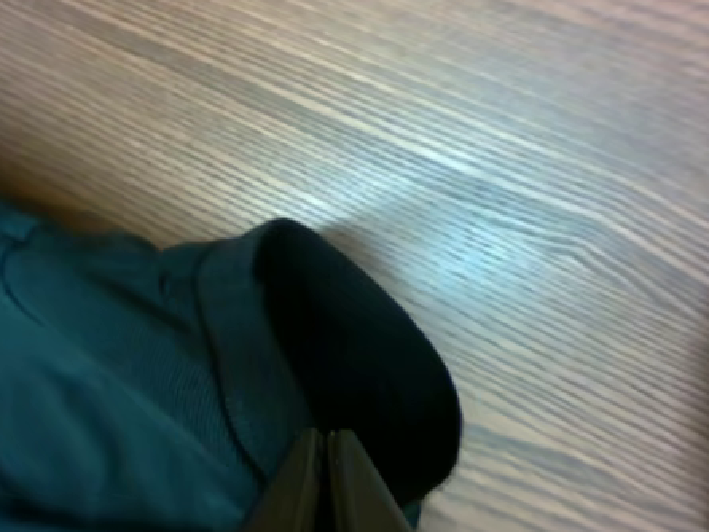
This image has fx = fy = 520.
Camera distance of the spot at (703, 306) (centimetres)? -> 24.1 centimetres
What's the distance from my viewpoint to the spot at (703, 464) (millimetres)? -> 240 millimetres
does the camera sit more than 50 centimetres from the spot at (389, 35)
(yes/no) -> no
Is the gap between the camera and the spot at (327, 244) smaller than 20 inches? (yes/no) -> yes
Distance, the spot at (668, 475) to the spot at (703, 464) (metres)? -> 0.016 metres
